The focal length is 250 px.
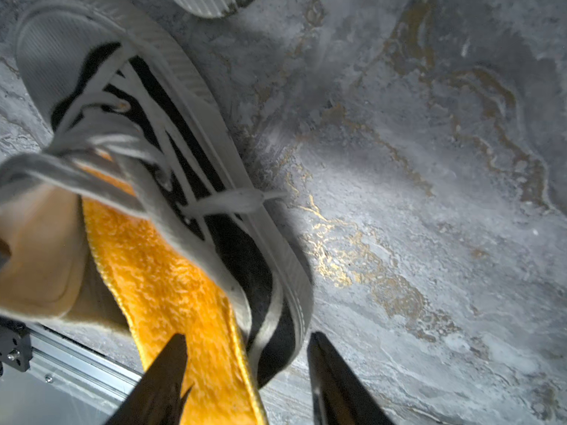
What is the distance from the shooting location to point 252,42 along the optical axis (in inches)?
5.53

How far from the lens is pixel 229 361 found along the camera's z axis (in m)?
0.116

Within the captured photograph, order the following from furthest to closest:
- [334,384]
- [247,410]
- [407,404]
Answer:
[407,404] → [247,410] → [334,384]

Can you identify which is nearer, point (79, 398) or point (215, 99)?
point (215, 99)

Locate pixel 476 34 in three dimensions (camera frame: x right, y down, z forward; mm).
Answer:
(93, -81, 133)

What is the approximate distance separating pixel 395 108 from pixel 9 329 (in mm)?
434

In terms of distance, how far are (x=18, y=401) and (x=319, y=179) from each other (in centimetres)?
50.9

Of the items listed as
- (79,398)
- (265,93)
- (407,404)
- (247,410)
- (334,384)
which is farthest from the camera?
(79,398)

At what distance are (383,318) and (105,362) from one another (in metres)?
0.291

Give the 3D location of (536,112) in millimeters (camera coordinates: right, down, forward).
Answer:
(125, -47, 142)

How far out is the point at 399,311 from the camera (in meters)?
0.188

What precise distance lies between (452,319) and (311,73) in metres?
0.175

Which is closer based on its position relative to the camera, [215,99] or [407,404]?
[215,99]

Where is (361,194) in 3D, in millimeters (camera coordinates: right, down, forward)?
(47, -11, 163)

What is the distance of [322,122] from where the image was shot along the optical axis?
152 mm

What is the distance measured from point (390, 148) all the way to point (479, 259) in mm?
85

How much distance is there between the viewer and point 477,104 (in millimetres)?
143

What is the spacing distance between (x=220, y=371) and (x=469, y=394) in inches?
7.58

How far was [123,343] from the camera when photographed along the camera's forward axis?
24.1cm

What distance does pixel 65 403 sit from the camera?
0.292 m

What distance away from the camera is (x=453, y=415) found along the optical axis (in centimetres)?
21.2

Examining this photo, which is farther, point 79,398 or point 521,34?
point 79,398

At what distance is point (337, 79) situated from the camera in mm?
144
